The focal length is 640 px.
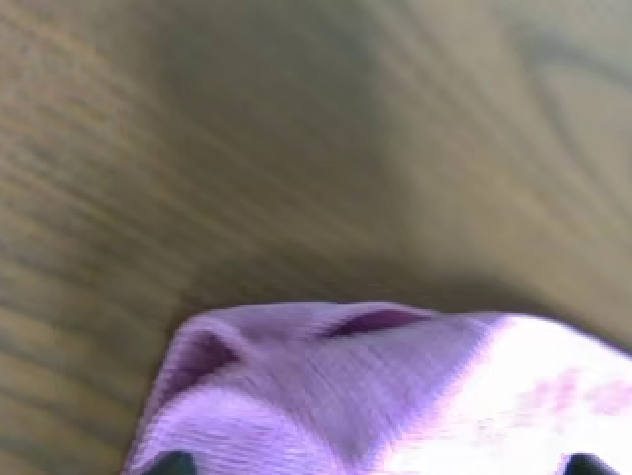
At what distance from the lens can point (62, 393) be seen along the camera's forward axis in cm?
16.6

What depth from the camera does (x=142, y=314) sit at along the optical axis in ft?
0.586

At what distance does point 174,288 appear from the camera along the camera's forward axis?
0.184 meters

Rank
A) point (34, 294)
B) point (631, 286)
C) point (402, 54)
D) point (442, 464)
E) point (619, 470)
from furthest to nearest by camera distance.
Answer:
point (631, 286) > point (619, 470) > point (402, 54) > point (442, 464) > point (34, 294)

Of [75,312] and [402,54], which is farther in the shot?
[402,54]

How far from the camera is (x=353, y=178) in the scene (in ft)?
0.716

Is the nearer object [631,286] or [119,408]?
[119,408]

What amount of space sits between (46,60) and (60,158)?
0.026 m

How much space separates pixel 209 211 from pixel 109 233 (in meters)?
0.029

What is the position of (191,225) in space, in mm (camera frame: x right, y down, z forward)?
(-35, -3, 188)

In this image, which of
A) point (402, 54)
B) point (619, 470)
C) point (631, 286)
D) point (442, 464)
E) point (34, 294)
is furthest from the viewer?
point (631, 286)

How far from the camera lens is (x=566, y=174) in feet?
0.908

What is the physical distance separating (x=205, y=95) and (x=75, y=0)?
0.041 m

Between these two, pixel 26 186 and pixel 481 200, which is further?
pixel 481 200

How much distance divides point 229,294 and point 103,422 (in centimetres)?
4.8

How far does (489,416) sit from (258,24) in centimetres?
15.4

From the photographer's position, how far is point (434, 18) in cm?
24.4

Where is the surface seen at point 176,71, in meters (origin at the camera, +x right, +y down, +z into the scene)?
(-0.040, -0.047, 0.190)

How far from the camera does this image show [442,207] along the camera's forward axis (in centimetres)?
23.8

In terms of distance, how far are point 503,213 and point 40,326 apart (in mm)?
173

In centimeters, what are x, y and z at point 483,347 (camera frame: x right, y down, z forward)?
(5.5, 3.6, 20.3)

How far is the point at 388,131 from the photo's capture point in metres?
0.228

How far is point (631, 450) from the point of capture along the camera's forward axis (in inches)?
10.44
